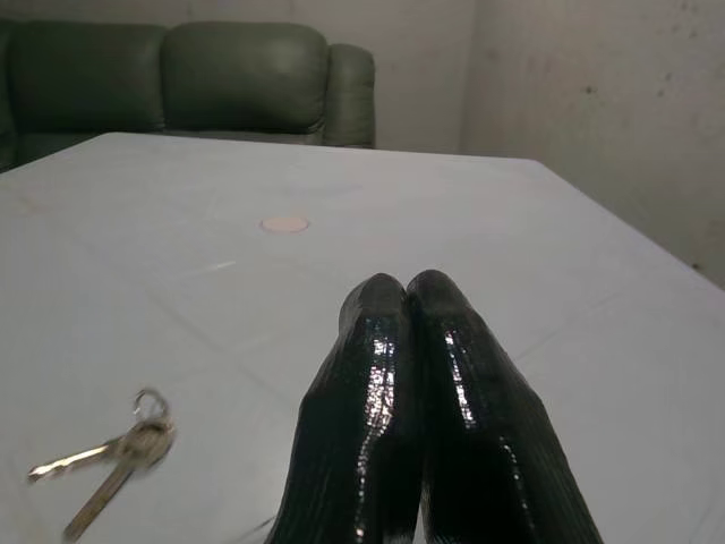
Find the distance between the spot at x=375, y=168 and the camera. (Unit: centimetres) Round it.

Seen from the camera, the spot at x=375, y=168 lies at a depth of 81 centimetres.

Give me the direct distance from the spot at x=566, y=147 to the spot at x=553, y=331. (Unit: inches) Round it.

The spot at x=566, y=147 and the spot at x=553, y=331 sit about 28 inches from each other.

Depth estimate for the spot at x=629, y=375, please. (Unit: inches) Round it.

The spot at x=629, y=375 is at a depth of 11 inches.

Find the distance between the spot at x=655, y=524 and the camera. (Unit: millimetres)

In camera coordinates, the spot at x=655, y=524 has a depth of 188 millimetres.

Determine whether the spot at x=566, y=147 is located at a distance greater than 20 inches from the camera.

Yes.

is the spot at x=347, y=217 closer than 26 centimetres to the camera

No.

